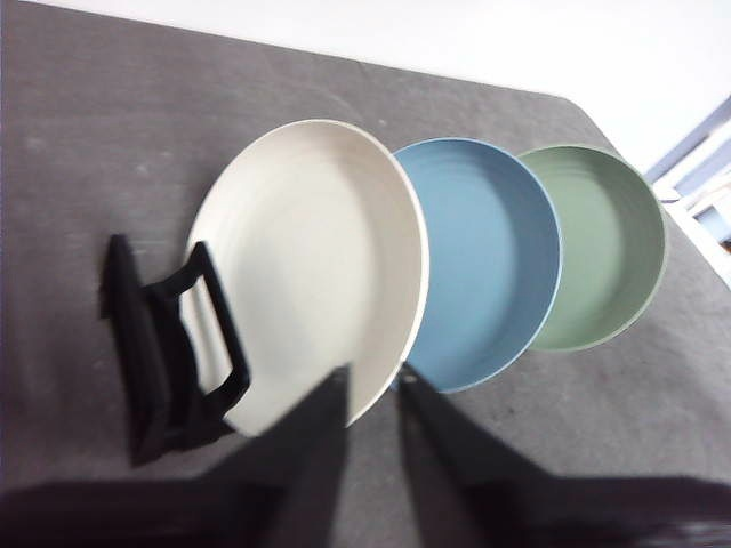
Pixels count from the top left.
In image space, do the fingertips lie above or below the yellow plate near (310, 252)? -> below
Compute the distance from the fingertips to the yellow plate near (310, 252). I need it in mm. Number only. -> 232
